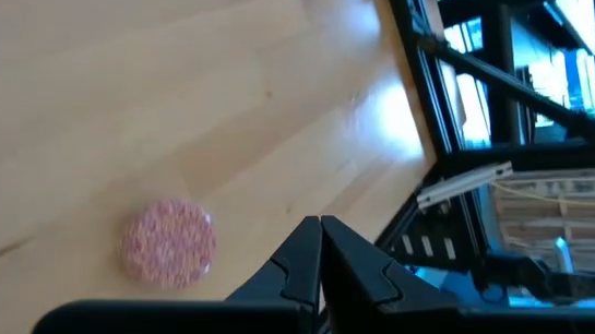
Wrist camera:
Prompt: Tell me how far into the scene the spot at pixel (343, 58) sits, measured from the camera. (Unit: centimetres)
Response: It's roughly 45.9 cm from the lens.

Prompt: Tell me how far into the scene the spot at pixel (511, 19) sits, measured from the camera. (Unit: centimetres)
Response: It's roughly 79.0 cm from the lens.

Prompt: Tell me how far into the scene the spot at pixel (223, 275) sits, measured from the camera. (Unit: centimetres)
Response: It's roughly 30.9 cm from the lens.

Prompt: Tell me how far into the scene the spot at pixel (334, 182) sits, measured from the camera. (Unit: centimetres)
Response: It's roughly 43.0 cm from the lens.

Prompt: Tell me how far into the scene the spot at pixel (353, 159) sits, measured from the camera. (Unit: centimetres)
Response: It's roughly 45.9 cm from the lens.

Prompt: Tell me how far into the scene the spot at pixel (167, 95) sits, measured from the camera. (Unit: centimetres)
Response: It's roughly 28.4 cm from the lens.

